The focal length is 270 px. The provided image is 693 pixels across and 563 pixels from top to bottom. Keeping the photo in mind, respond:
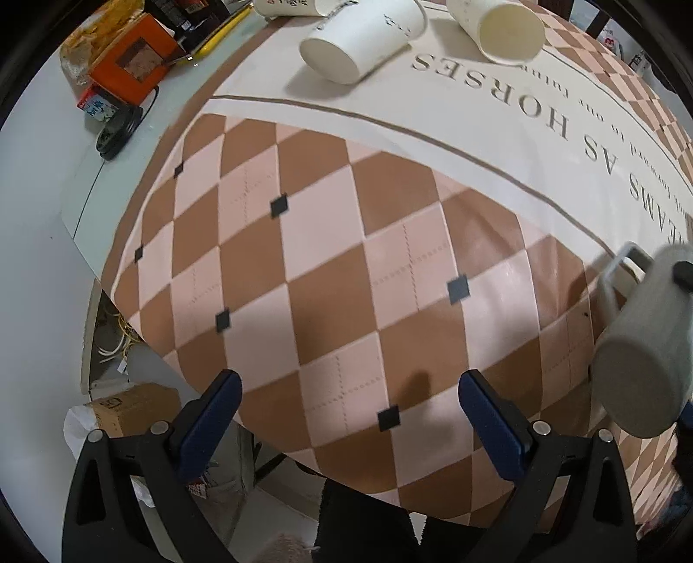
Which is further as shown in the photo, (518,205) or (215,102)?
(215,102)

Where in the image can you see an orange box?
(129, 58)

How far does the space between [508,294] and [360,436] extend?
119 mm

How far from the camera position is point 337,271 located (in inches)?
5.91

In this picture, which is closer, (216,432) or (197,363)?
(216,432)

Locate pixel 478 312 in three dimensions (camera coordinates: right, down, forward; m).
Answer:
(0.072, 0.010, 0.136)

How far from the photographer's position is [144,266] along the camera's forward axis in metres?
0.18

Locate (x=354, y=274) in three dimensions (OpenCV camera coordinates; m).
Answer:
(0.003, -0.010, 0.149)

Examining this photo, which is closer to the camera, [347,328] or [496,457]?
[496,457]

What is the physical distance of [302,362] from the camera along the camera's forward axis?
14.9cm

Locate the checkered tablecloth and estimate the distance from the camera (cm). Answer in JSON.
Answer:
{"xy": [328, 269], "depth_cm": 15.1}

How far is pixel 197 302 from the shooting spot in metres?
0.16

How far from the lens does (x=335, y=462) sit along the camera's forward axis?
141mm

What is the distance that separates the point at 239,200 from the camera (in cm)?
16.5

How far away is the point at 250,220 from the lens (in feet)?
0.53

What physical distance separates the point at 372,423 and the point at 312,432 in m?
0.04

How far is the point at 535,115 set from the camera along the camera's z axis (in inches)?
5.28

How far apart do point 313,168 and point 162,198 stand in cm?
14.3

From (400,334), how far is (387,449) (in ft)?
0.23

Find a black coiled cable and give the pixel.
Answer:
(116, 129)
